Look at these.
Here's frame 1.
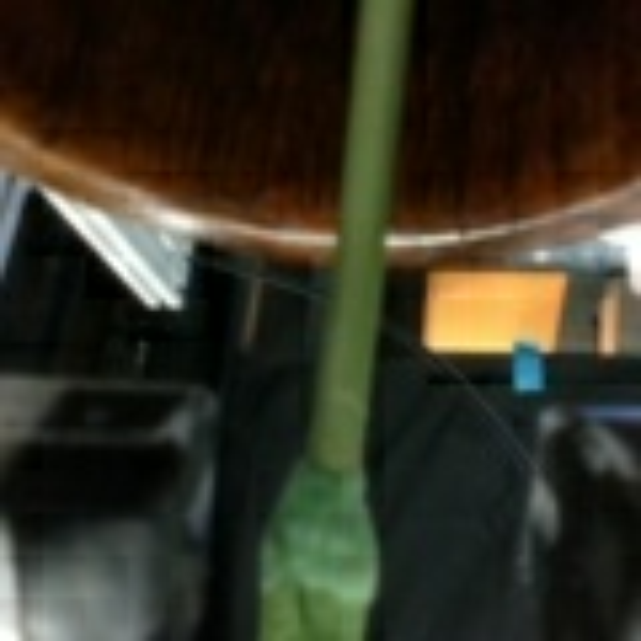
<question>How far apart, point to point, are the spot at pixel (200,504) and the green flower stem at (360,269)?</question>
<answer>110.1 centimeters.</answer>
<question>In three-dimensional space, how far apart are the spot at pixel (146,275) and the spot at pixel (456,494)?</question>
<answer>70.2 centimeters.</answer>
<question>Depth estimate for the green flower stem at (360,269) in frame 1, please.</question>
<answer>6.6 centimeters.</answer>
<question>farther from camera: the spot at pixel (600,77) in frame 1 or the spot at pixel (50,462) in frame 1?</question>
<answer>The spot at pixel (50,462) in frame 1.</answer>
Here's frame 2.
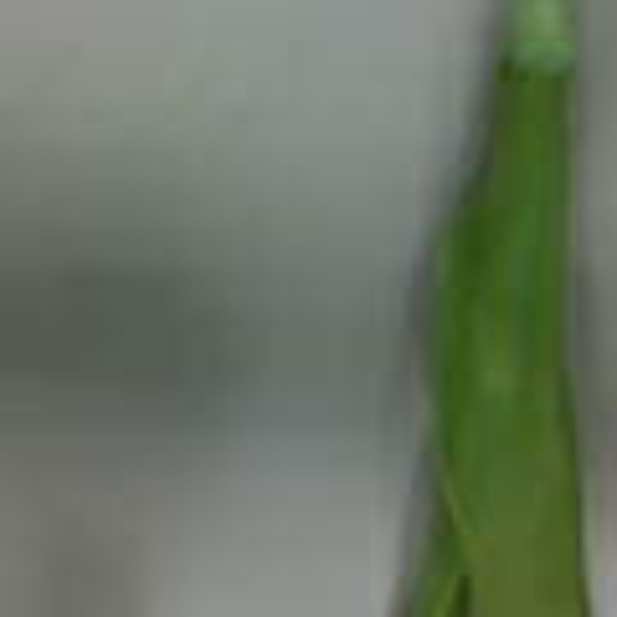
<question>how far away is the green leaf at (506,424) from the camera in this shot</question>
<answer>10.2 centimeters.</answer>
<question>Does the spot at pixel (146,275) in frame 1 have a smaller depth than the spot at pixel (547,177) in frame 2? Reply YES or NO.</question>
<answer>NO.</answer>
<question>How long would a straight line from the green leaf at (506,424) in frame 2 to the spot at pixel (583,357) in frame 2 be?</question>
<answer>2.2 centimeters.</answer>
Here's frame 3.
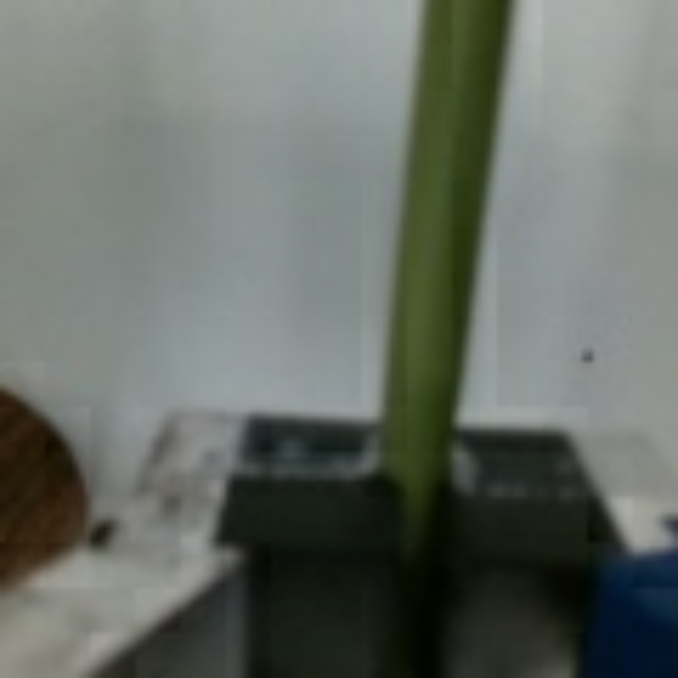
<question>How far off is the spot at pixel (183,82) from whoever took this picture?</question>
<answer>23.8 centimeters.</answer>
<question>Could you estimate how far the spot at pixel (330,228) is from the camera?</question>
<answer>24.9 centimeters.</answer>
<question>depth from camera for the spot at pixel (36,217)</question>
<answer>25.4 centimeters.</answer>
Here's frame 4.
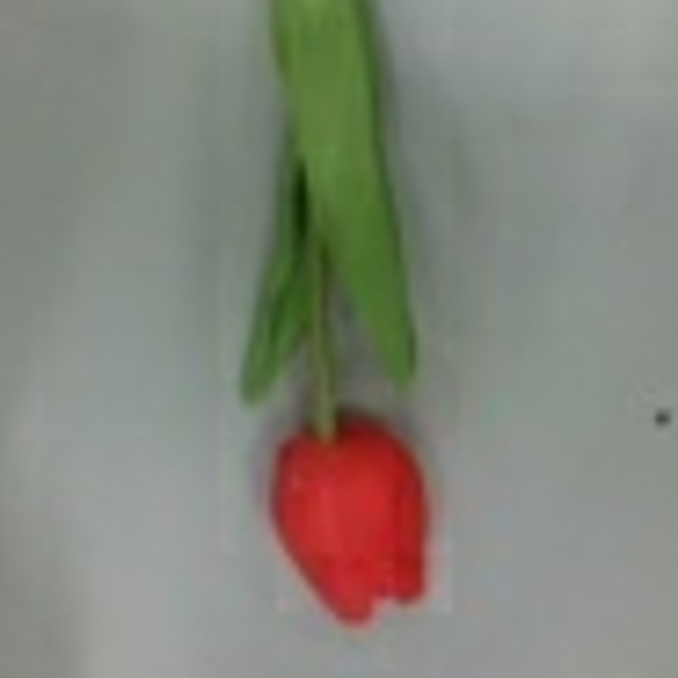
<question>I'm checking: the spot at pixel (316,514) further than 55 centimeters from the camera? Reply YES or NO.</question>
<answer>NO.</answer>
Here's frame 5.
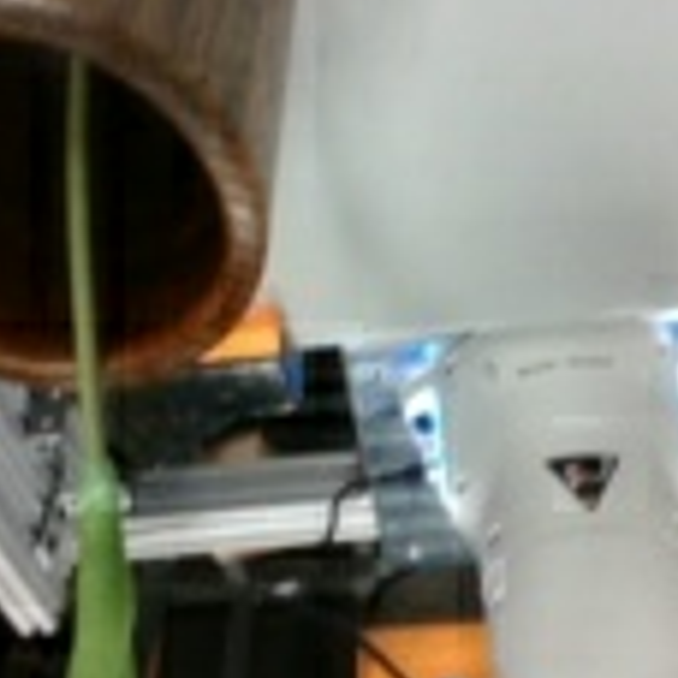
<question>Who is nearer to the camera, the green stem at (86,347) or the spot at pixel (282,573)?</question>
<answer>The green stem at (86,347).</answer>
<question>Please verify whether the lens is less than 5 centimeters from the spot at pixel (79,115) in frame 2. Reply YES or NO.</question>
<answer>NO.</answer>
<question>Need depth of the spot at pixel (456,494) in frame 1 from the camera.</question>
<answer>111.8 centimeters.</answer>
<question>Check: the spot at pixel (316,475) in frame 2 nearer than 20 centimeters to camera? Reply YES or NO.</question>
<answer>YES.</answer>
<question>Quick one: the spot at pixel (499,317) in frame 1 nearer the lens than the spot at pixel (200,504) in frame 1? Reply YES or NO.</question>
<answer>NO.</answer>
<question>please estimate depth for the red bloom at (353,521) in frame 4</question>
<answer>22.7 centimeters.</answer>
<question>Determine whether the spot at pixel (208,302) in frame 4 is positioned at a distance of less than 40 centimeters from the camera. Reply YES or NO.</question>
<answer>YES.</answer>
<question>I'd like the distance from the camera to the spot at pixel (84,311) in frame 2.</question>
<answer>11.7 centimeters.</answer>
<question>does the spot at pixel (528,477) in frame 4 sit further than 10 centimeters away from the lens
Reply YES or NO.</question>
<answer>YES.</answer>
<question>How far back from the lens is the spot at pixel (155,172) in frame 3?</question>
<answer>24.7 centimeters.</answer>
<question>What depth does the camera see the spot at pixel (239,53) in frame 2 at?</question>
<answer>10.2 centimeters.</answer>
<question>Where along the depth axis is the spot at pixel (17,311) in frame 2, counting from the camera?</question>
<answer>11.8 centimeters.</answer>
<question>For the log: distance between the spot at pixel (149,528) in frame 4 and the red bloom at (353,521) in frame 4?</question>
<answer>5.9 centimeters.</answer>
